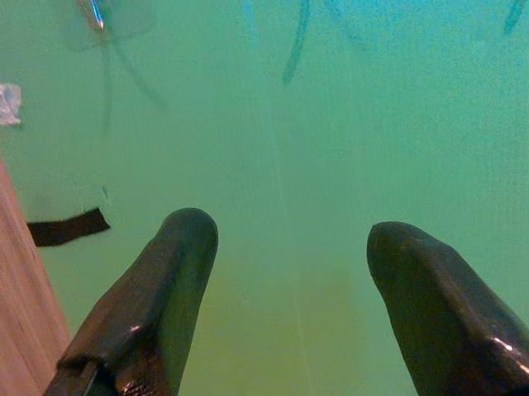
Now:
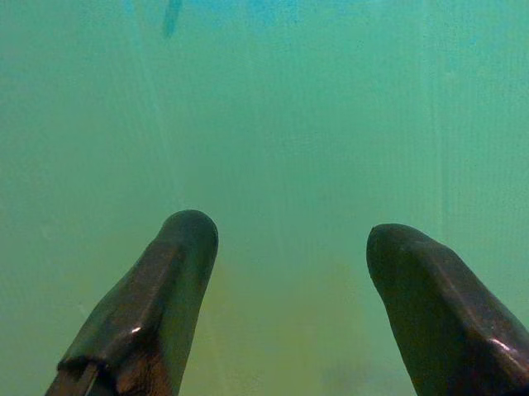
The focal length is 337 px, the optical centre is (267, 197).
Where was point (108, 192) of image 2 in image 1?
hidden
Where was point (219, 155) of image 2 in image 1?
[294, 190]
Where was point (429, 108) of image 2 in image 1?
[510, 157]
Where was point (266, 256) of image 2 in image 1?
[330, 283]
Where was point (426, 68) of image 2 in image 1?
[509, 117]
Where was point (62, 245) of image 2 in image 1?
hidden
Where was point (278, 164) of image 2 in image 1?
[347, 202]
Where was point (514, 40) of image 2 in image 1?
out of view
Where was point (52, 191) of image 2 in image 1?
[158, 210]
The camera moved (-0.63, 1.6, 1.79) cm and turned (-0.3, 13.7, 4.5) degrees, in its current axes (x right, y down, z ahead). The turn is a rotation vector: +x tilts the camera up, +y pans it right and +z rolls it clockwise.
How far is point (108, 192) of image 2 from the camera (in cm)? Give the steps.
Same point in image 1: hidden, so can't triangulate
Estimated depth ~ 16.0 cm
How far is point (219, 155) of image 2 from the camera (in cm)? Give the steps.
Same point in image 1: (294, 190)
Lens distortion: small
With the camera's turn undone = (294, 190) rotated by (0.3, -13.7, -4.5) degrees = (212, 189)
Disparity in y = 189 - 155 = 34 px
Pixels from centre = 189 - 197 = -8 px
Depth = (focal length * move down - pixels from centre * move ahead) / disparity = (337 * 1.6 - (-8) * 1.79) / 34 = (539.2 - (-14.32)) / 34 = 553.52 / 34 = 16.3 cm
